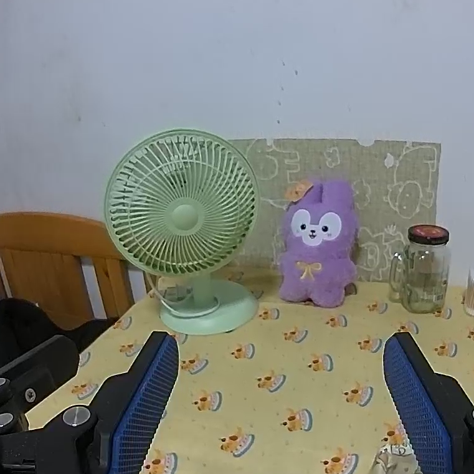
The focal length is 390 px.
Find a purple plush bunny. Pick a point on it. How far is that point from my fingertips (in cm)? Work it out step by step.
Where the fingertips would meet: pixel (283, 346), depth ≈ 12.9 cm
Purple plush bunny: pixel (322, 222), depth ≈ 66.5 cm
Forward = object depth - fingertip depth = 66.5 - 12.9 = 53.6 cm
Right of the fingertips ≈ 7.2 cm
Down from the fingertips ≈ -6.8 cm
Straight-line distance = √(forward² + right² + down²) = √(53.6² + 7.2² + (-6.8)²) = 54.5 cm
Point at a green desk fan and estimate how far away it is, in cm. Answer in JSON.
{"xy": [180, 208], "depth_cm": 48.5}
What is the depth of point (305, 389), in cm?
47.1
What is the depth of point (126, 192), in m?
0.475
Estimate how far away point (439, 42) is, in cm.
57.6
